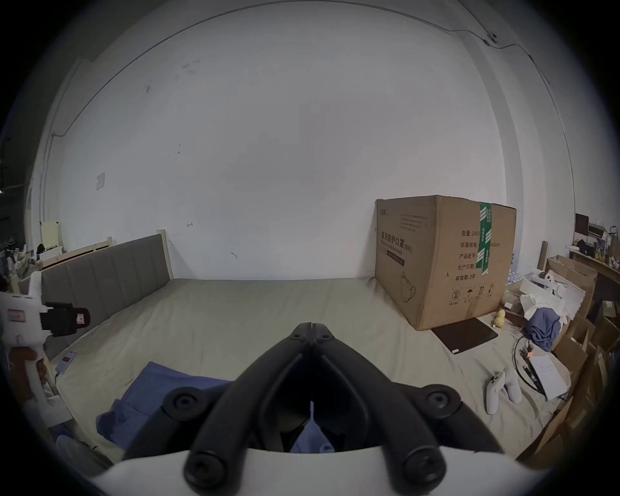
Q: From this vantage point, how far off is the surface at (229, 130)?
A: 38.1 inches
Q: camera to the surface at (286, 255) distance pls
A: 45.1 inches
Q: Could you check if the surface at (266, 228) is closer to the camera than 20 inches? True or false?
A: false
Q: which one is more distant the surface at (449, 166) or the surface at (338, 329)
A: the surface at (449, 166)
